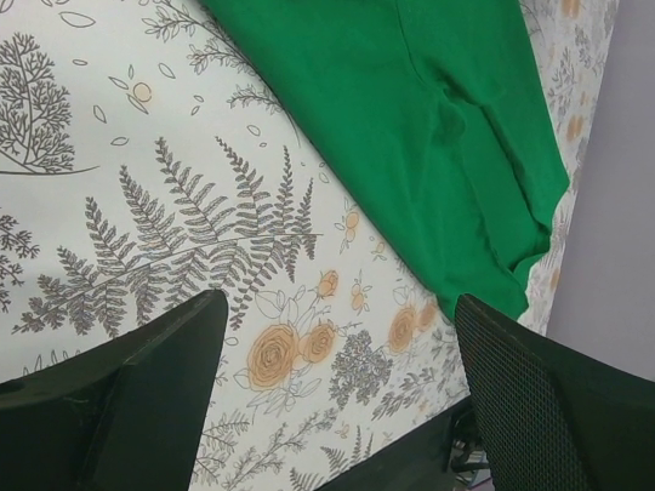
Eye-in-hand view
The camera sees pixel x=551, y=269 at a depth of 71 centimeters.
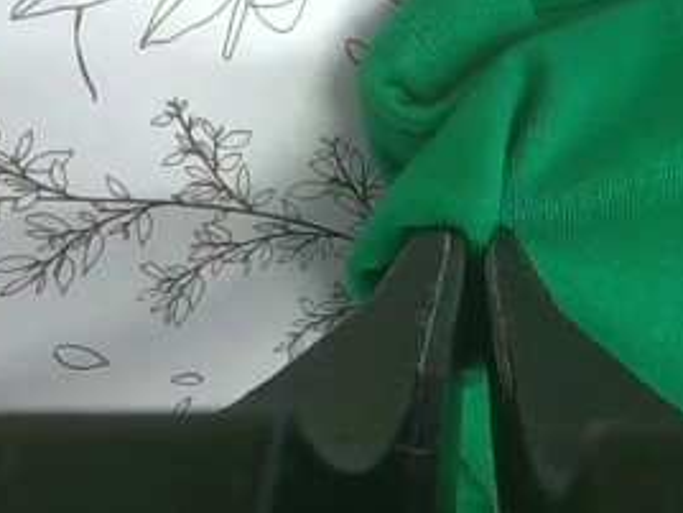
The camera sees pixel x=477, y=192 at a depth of 15 centimeters.
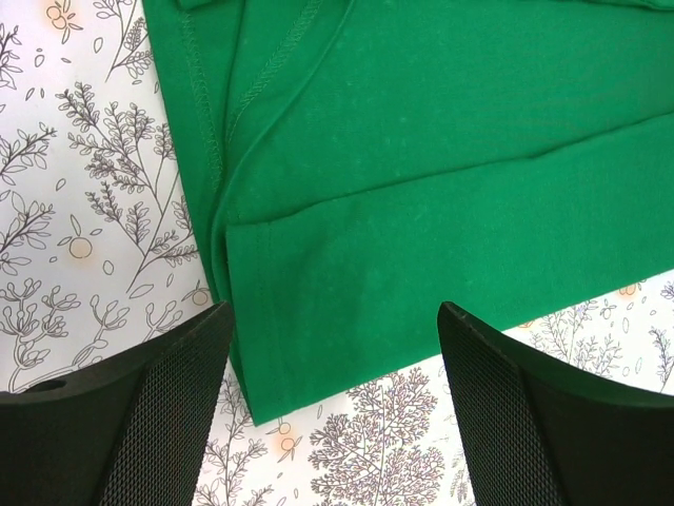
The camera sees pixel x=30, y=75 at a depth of 17 centimeters.
